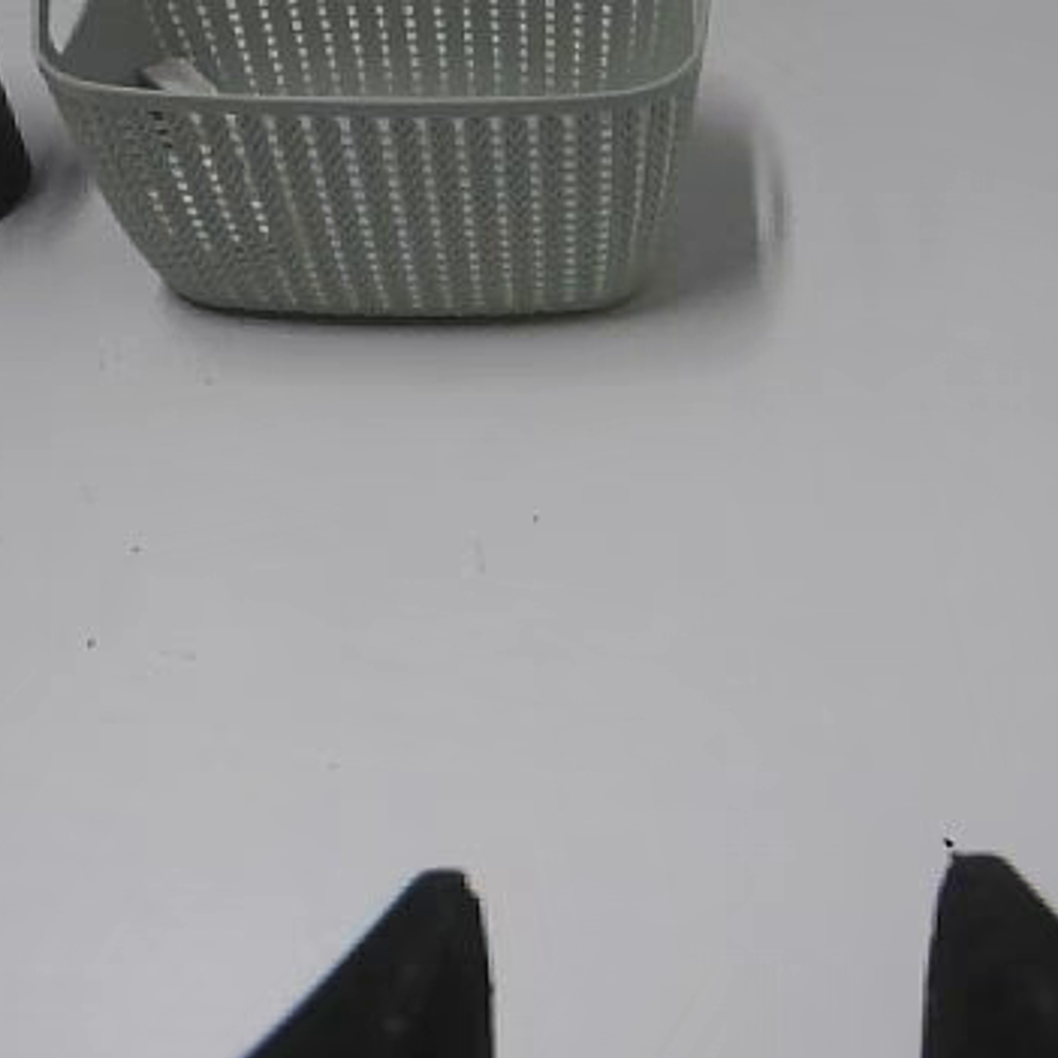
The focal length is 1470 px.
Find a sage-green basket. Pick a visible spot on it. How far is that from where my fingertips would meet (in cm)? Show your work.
Where the fingertips would meet: pixel (719, 977), depth ~ 12.1 cm
Sage-green basket: pixel (381, 155), depth ~ 44.7 cm
Ahead = object depth - fingertip depth = 44.7 - 12.1 = 32.6 cm
Right of the fingertips ~ -10.5 cm
Down from the fingertips ~ -17.9 cm
Straight-line distance = sqrt(ahead**2 + right**2 + down**2) = sqrt(32.6**2 + (-10.5)**2 + (-17.9)**2) = 38.6 cm
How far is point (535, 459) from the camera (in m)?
0.470
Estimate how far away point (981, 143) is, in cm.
58.4
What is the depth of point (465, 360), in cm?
49.9
